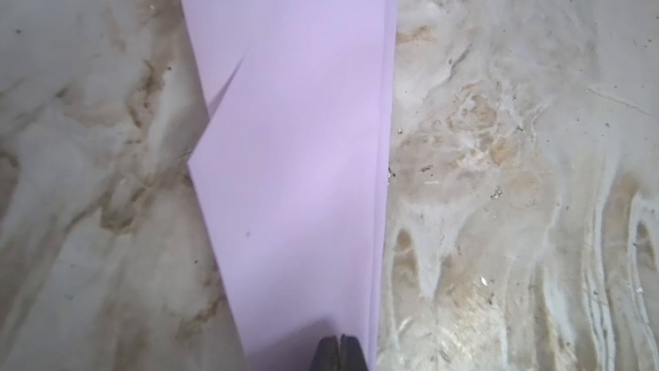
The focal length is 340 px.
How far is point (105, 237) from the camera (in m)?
0.093
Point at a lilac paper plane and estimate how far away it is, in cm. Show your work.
Pixel: (298, 140)
Edge pixels: (190, 175), (389, 155)
Span in the image = √((389 - 190)² + (175 - 155)²) = 200 px
Real span ≈ 6.1 cm
Depth = focal length × real span / span in the image = 340 × 6.1 / 200 = 10.4 cm
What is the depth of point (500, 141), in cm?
12.4
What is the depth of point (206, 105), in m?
0.105
